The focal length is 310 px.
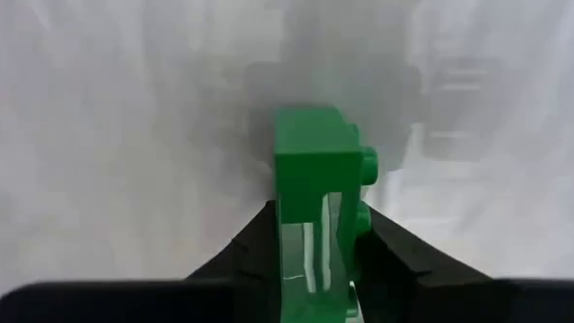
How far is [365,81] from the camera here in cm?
9.2

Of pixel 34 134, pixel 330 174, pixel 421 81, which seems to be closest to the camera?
pixel 330 174

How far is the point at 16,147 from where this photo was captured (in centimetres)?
11.4

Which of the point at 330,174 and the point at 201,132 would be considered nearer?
the point at 330,174

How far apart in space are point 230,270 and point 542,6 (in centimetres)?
9.8

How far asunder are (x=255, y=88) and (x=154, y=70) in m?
0.032

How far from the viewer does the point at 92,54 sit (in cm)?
9.6

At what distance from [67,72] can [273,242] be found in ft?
0.287

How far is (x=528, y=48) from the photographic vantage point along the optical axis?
0.084 m

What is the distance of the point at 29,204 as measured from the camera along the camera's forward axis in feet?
0.413

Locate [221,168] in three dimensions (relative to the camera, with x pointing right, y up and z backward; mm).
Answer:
(-23, -2, -109)

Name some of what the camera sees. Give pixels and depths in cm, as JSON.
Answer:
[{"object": "green block", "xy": [314, 156], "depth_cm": 6.6}]

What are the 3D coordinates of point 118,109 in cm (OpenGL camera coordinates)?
(-5.7, 1.8, -10.3)

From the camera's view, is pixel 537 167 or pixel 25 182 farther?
pixel 25 182

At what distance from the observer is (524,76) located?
3.43 inches

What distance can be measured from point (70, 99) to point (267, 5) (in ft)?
0.242

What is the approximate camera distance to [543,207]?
103 millimetres

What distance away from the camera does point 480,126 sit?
9.4 cm
